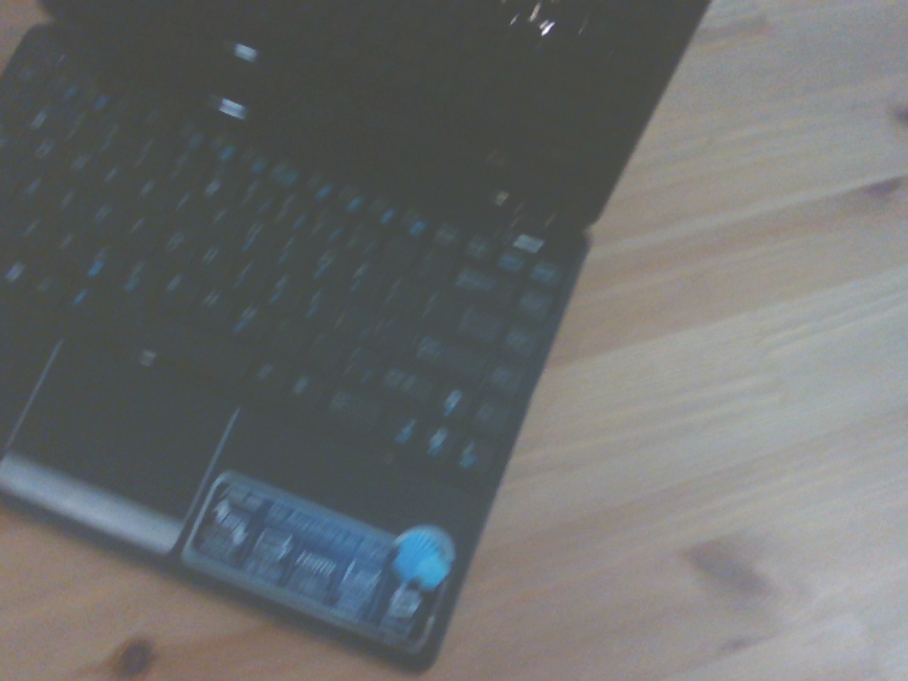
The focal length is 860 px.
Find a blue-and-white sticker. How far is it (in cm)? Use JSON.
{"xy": [373, 582], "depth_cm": 36.2}
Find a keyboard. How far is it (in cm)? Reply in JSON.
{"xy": [366, 318], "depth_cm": 39.4}
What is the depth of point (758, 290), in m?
0.424
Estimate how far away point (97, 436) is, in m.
0.376
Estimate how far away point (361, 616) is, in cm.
35.8
